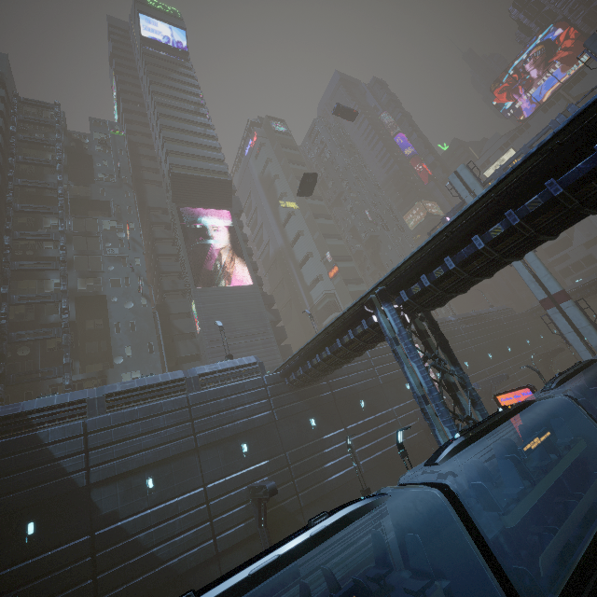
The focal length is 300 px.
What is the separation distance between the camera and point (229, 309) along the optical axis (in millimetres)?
39312

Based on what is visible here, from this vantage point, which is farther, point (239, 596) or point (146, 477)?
point (146, 477)

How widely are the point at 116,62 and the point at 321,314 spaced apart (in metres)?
65.9

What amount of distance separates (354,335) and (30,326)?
32.7m

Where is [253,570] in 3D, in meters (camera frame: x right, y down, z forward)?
(-0.78, 4.71, 5.17)

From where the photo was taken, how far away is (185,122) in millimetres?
50531

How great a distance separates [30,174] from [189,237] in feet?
88.9

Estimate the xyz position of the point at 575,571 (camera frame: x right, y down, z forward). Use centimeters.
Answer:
(629, 621, 679)

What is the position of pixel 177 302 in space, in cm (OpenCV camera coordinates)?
(-1610, 56, 3978)

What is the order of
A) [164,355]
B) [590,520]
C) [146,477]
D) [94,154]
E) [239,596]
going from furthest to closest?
[94,154]
[164,355]
[146,477]
[590,520]
[239,596]

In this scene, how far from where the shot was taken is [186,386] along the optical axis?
22.0m

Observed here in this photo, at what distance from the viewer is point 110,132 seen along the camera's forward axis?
1877 inches

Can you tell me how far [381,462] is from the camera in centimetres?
2547

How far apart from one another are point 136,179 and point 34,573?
158 feet

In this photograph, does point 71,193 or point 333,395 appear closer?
point 333,395

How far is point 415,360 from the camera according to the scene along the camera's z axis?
14188 millimetres

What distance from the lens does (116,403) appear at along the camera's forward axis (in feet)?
64.4

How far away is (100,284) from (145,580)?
2978 centimetres

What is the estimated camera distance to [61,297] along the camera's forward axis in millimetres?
30859

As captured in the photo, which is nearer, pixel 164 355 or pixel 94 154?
pixel 164 355

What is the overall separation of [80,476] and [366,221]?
2790 inches

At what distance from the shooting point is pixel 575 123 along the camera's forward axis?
8.77m

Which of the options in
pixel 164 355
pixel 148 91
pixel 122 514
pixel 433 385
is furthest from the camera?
pixel 148 91
